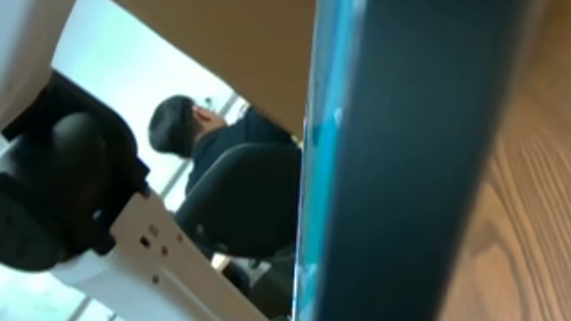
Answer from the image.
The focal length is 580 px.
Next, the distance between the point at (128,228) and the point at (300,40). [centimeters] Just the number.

56.8

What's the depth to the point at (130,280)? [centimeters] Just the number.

36.1

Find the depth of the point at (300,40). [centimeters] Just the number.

87.2

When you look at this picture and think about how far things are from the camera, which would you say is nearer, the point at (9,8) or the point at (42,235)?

point at (9,8)

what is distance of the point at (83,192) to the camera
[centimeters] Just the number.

34.1

